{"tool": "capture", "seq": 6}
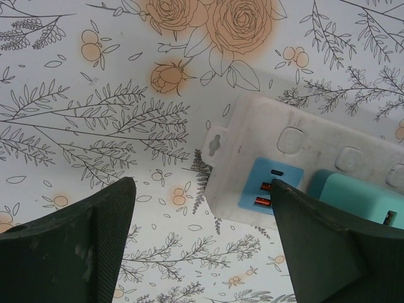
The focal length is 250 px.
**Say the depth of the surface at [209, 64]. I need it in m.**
0.15 m

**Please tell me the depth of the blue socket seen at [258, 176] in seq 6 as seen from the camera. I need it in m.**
0.15 m

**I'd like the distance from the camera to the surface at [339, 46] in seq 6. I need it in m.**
0.16 m

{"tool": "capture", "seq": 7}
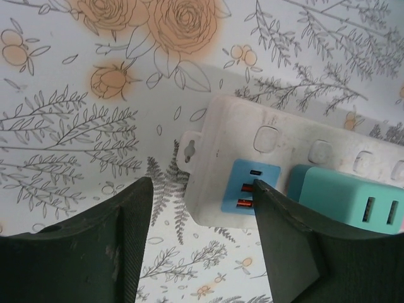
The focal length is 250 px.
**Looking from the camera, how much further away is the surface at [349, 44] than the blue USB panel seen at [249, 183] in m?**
0.03 m

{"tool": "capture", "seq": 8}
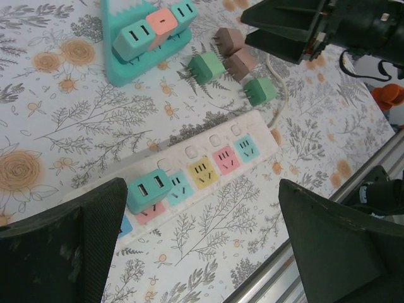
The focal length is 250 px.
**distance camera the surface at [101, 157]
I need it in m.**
0.30 m

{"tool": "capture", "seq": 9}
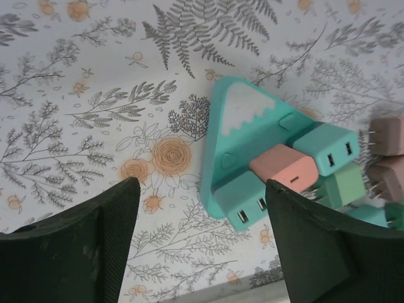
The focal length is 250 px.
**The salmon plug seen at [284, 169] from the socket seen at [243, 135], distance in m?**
0.05 m

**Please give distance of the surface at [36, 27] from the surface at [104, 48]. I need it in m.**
0.06 m

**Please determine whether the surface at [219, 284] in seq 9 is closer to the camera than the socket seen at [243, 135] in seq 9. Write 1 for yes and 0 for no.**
0

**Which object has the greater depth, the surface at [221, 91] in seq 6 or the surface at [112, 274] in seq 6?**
the surface at [221, 91] in seq 6

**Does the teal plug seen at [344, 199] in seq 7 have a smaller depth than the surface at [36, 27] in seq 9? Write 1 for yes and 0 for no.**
1

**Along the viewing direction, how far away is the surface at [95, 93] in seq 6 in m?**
0.15 m

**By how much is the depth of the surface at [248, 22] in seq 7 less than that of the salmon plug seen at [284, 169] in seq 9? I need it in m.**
0.04 m

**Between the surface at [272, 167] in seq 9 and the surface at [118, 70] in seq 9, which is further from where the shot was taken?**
the surface at [118, 70] in seq 9

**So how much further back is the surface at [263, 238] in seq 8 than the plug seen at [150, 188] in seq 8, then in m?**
0.13 m

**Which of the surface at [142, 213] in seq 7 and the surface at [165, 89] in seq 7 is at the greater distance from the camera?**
the surface at [165, 89] in seq 7

